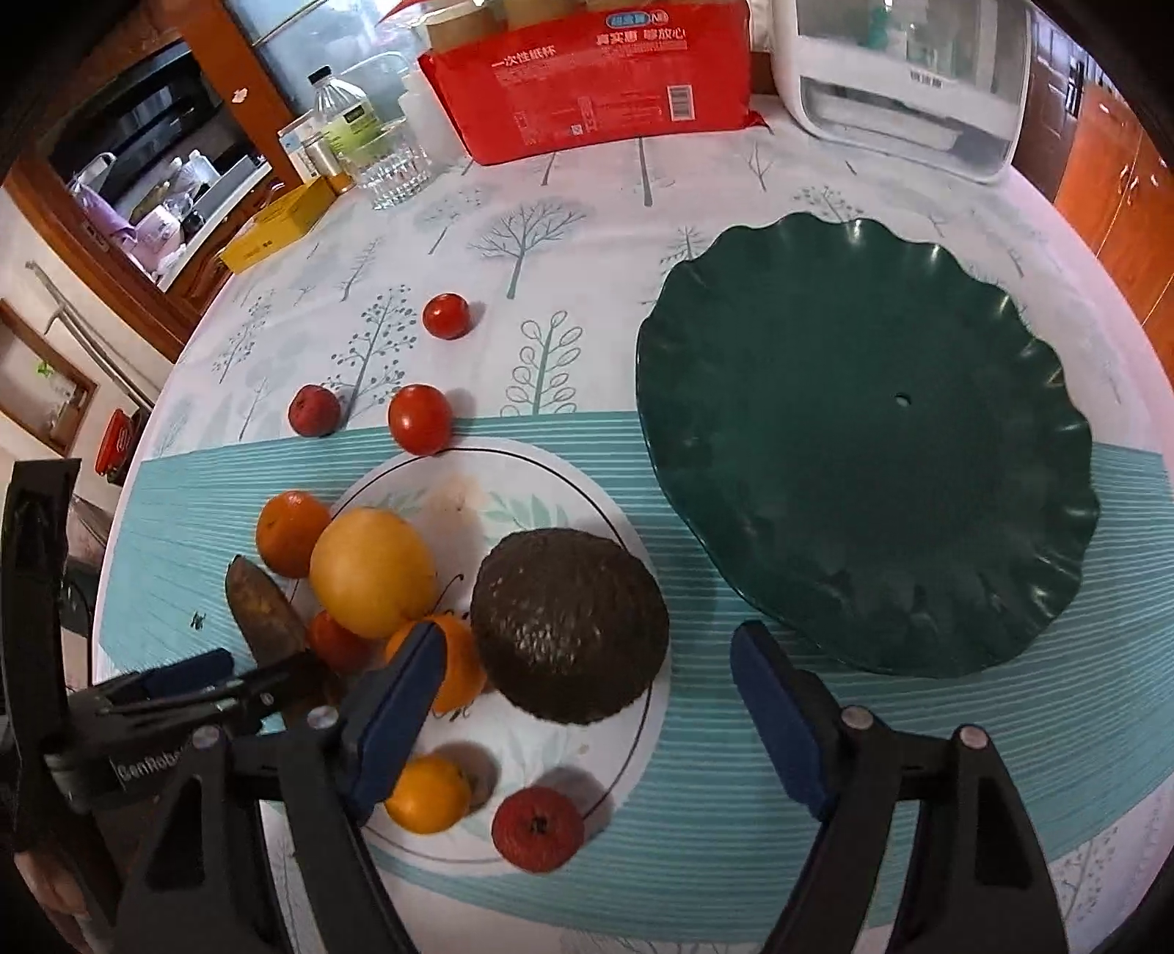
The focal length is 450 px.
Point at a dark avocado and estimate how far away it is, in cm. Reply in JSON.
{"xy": [569, 617], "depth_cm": 11.8}
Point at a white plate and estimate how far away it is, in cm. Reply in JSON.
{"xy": [470, 494], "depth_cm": 20.2}
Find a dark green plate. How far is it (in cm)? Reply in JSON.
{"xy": [862, 432], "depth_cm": 16.3}
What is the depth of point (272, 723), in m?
0.176
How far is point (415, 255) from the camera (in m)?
0.301
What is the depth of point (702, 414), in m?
0.173
